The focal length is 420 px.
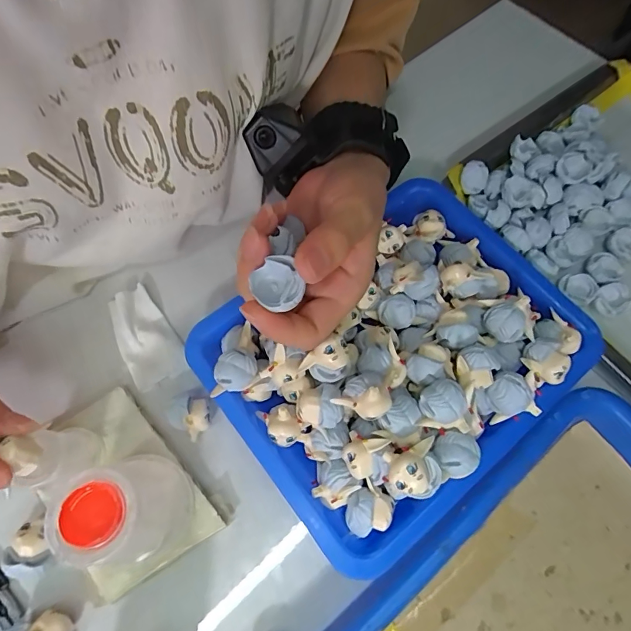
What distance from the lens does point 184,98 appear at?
19.6 cm

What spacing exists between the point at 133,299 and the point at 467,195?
0.255 m

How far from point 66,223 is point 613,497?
35.0 centimetres

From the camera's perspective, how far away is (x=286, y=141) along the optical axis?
0.231 metres

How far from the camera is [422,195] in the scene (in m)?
0.306

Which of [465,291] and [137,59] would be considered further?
[465,291]

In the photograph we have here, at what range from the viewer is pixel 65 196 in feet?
0.691

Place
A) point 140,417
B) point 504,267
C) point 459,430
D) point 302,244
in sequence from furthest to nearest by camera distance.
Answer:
1. point 504,267
2. point 140,417
3. point 459,430
4. point 302,244

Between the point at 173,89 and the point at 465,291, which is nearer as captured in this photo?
the point at 173,89

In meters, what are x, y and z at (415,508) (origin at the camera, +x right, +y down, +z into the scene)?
(0.057, 0.111, 0.244)

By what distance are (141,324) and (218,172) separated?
0.382 ft

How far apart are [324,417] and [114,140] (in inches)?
6.95

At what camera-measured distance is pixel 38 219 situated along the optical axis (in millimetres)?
209

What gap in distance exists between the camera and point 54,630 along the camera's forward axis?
21.3cm

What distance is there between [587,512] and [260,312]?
231mm

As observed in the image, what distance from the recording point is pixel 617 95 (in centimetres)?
35.3

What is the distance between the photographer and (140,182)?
230mm

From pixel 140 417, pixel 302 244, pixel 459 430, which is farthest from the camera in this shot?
pixel 140 417

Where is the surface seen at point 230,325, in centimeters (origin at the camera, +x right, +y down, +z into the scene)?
(-5.4, 0.6, 27.2)

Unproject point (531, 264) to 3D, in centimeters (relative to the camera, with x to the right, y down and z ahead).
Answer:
(15.0, -3.6, 29.4)

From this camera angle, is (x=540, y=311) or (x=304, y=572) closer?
(x=304, y=572)

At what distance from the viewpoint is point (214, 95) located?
0.658 feet

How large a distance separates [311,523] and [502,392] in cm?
12.7
